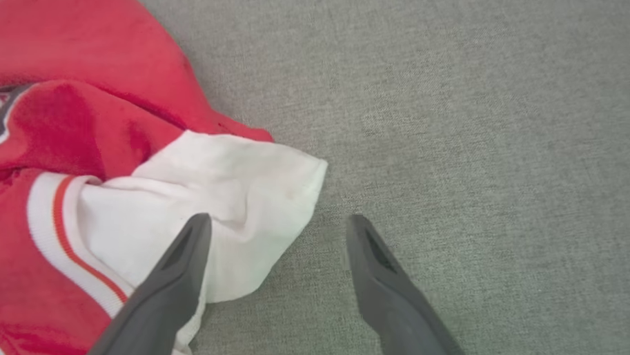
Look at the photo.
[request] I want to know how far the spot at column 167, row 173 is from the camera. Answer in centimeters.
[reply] around 12.6 cm
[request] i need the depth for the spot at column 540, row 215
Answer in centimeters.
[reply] around 16.0 cm
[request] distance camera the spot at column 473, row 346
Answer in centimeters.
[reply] around 14.7 cm
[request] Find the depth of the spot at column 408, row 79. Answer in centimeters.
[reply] around 18.5 cm
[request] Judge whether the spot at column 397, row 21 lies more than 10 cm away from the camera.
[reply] yes
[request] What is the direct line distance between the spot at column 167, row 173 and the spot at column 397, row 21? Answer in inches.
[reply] around 6.1 in
